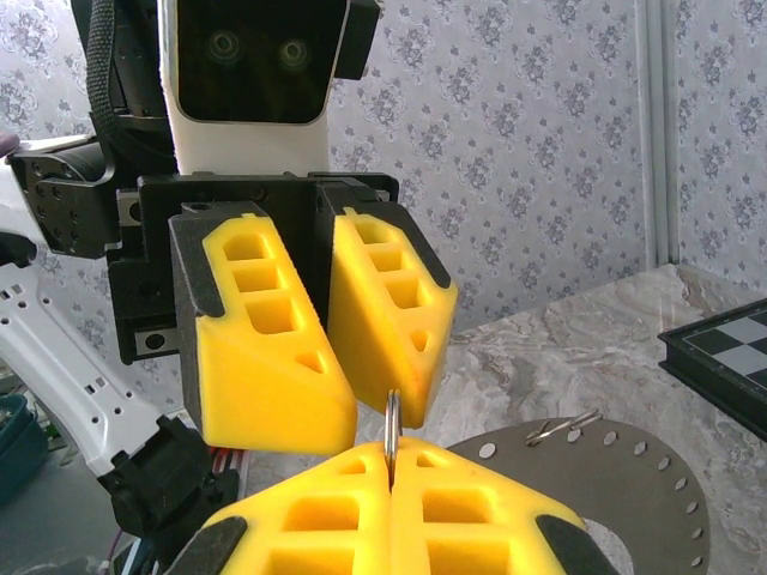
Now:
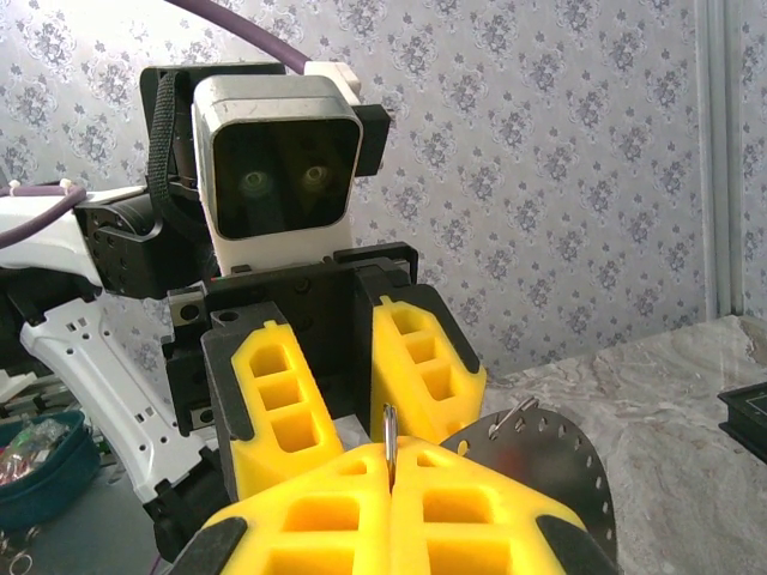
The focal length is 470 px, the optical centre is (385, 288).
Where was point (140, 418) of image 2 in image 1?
[91, 390]
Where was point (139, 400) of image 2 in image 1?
[88, 371]
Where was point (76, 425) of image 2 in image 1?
[17, 410]
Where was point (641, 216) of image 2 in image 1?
[586, 171]
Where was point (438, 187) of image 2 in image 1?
[388, 146]
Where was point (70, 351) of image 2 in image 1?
[5, 321]
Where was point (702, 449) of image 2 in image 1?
[644, 386]
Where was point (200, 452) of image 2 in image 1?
[158, 421]
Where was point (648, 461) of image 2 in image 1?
[597, 401]
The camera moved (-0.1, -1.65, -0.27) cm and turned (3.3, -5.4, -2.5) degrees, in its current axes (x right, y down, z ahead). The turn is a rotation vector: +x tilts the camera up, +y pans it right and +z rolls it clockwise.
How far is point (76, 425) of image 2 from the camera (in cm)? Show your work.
Same point in image 1: (17, 410)
Lens distortion: small
With the camera's turn undone = (17, 410) rotated by (-3.3, 5.4, 2.5) degrees = (74, 416)
Shift in y = 416 - 425 = -9 px, too small to triangulate
Depth by eye ≈ 72.0 cm
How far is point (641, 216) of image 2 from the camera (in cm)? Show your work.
Same point in image 1: (586, 171)
Lens distortion: small
With the camera's turn undone = (586, 171) rotated by (-3.3, 5.4, 2.5) degrees = (642, 205)
Shift in y = 205 - 216 = -11 px
Pixels from centre = 205 - 288 = -83 px
Depth = (focal length × move down - pixels from centre × move ahead) / shift = (470 × (-1.65) - (-83) × (-0.27)) / (-11) = (-775.5 - 22.41) / (-11) = -797.91 / (-11) = 72.5 cm
